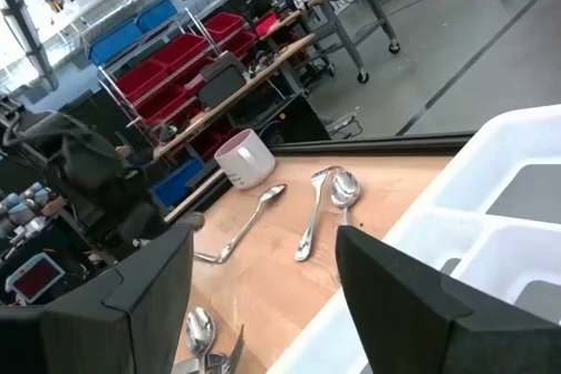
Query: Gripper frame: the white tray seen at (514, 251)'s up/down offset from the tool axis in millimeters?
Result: 74 mm down
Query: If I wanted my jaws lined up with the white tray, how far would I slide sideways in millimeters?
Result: 174 mm to the right
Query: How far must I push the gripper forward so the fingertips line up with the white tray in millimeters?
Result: Approximately 107 mm
